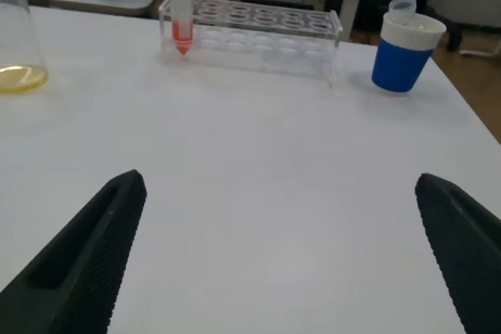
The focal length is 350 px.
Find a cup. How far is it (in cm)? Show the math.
Pixel: (412, 36)
Edge pixels: (378, 47), (427, 57)
Size in the image = sqrt((427 - 378)^2 + (57 - 47)^2) = 50 px
Real size: about 6.5 cm
Distance from the camera = focal length * real size / size in the image = 350 * 6.5 / 50 = 45.5 cm
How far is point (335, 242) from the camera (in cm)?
29.5
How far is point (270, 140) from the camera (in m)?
0.394
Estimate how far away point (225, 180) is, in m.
0.338
